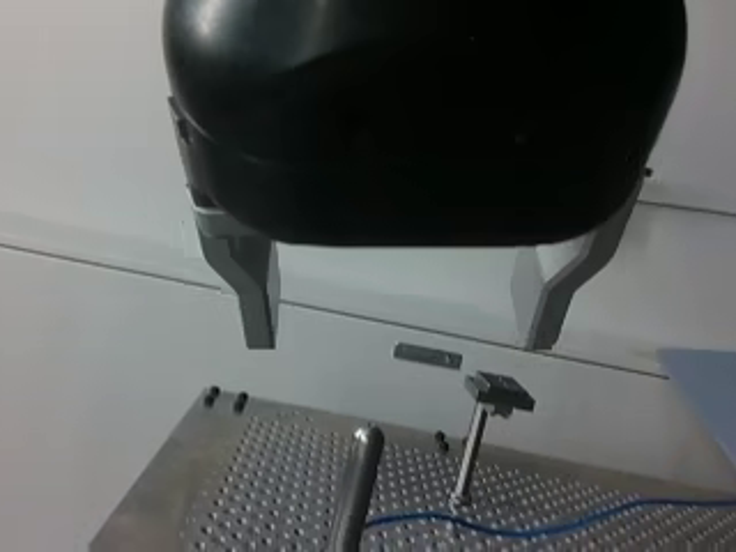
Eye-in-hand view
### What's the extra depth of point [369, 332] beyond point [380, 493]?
Taking point [380, 493] as the reference, point [369, 332] is farther away by 0.62 m.

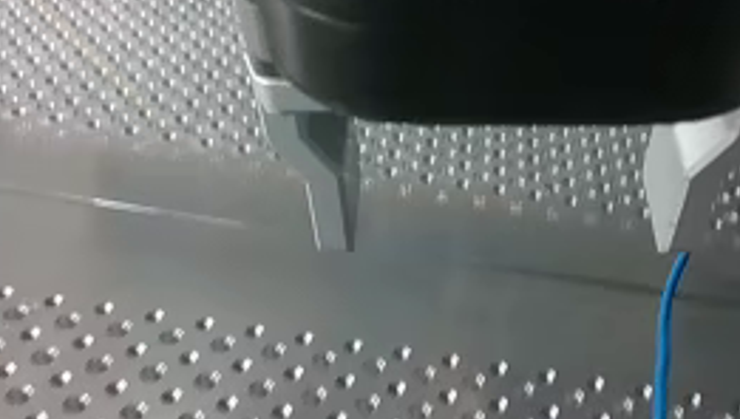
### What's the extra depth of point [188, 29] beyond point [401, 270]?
Taking point [401, 270] as the reference, point [188, 29] is farther away by 0.19 m.

